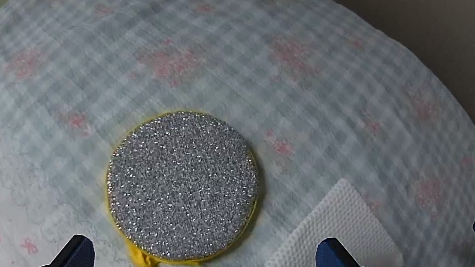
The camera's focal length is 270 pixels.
Seen from the wrist camera, is moving the sponge toward the napkin @ column 345, row 216 a move to the right or to the left? -> right
Is the sponge narrow enough relative to a 0.25 m gripper opening? -> yes
